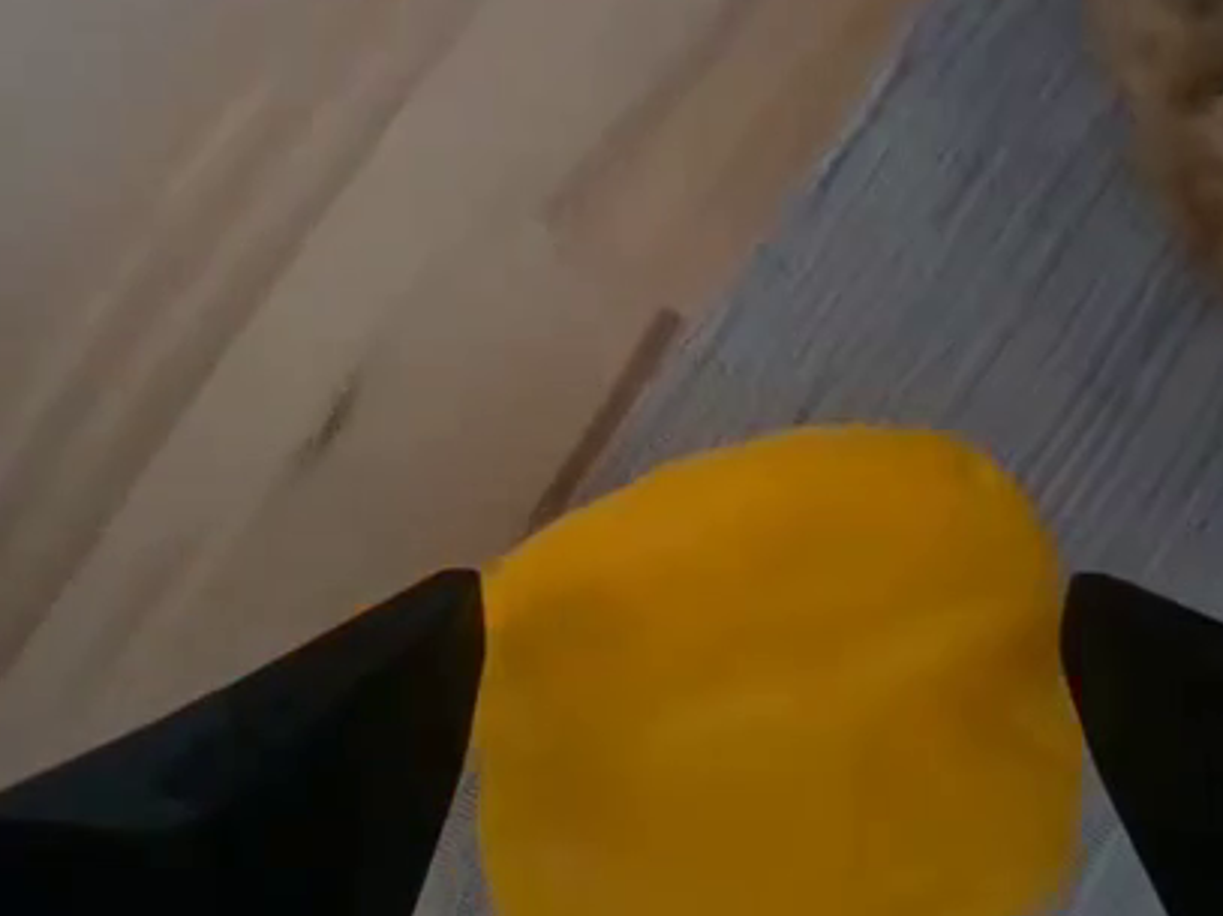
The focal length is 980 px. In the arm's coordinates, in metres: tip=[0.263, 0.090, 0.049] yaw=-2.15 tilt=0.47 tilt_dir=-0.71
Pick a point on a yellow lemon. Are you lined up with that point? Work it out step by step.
Yellow lemon: pixel (773, 704)
Going straight down, the gripper lands at: (765, 614)
Gap right in the picture ≈ 0.001 m
Gap up in the picture ≈ -0.012 m
Picture right, in the arm's axes = (cos(yaw), sin(yaw)) = (cos(-2.15), sin(-2.15)) = (-0.547, -0.837)
Picture up, in the arm's axes = (-sin(yaw), cos(yaw)) = (0.837, -0.547)
Move = gap right × picture right + gap up × picture up = 0.001 × (-0.547, -0.837) + (-0.012) × (0.837, -0.547) = (-0.011, 0.006) m
New position = tip + move = (0.263, 0.090) + (-0.011, 0.006) = (0.252, 0.096) m
Distance to move = √((-0.011)² + 0.006²) = 0.013 m
Lined up (within 0.02 m)? 0.013 < 0.02, so yes
